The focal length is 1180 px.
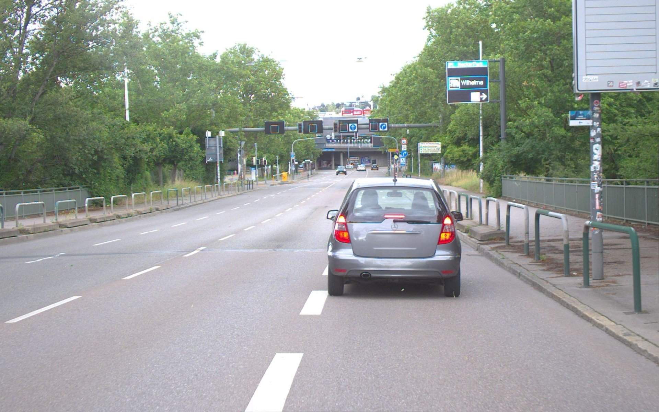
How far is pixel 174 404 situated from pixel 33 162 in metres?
52.3

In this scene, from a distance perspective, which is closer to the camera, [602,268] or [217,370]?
[217,370]

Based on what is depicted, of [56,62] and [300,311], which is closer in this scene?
[300,311]

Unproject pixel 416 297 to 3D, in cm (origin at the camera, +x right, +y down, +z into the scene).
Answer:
(115, 123, 1523)

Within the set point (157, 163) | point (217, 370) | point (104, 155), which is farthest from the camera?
point (157, 163)

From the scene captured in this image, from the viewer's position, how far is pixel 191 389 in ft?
28.1

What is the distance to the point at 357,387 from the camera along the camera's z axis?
863 centimetres

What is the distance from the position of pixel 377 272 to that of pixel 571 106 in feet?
158

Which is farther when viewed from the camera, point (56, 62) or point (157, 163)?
point (157, 163)

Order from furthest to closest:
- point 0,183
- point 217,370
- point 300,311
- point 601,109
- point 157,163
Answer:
point 157,163 > point 601,109 > point 0,183 > point 300,311 > point 217,370

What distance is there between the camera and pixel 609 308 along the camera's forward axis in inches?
525

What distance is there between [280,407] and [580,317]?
6202mm

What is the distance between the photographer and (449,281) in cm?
1449

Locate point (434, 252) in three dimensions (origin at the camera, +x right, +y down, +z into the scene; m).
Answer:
(1.30, 0.61, 14.36)

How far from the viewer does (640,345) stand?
10629 millimetres

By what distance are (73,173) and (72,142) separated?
8.11ft

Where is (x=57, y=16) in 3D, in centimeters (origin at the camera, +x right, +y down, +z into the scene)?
(-1321, -901, 5764)

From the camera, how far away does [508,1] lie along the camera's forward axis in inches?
2421

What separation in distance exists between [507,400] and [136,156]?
63.0m

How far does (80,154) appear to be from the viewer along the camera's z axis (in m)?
58.3

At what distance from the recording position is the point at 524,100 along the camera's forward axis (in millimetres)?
69468

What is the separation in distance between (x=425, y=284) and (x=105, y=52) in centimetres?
4882

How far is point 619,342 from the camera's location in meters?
11.1
